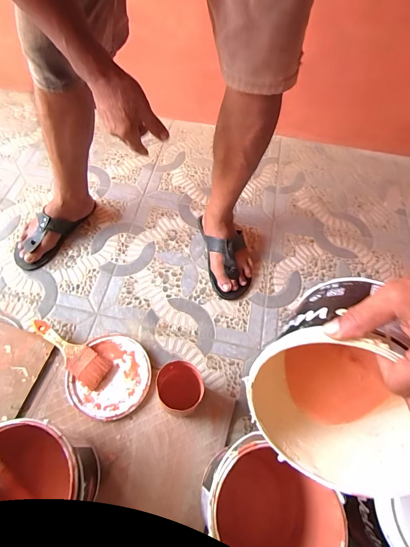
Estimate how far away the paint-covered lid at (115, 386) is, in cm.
67.9
